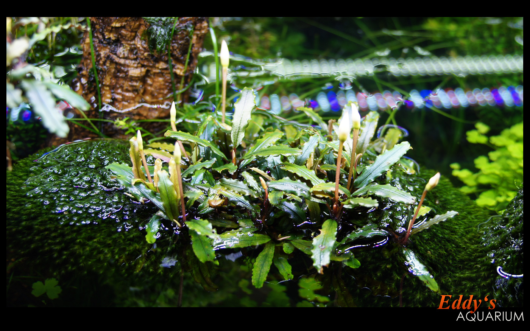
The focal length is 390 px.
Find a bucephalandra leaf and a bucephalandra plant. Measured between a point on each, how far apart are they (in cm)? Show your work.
Bucephalandra leaf: at (385, 193), depth ≈ 17.5 cm
Bucephalandra plant: at (274, 187), depth ≈ 18.2 cm
Gap in the image plane ≈ 5.0 cm
Depth gap = 18.2 − 17.5 = 0.7 cm
Total distance = √(gap in the image plane² + depth gap²) = √(5.0² + 0.7²) = 5.0 cm
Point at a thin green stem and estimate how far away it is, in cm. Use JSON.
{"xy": [95, 69], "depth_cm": 26.4}
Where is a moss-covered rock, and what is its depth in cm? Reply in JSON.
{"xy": [136, 273], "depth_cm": 17.6}
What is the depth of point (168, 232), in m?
0.19
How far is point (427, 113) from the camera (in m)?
0.36
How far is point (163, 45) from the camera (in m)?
0.27
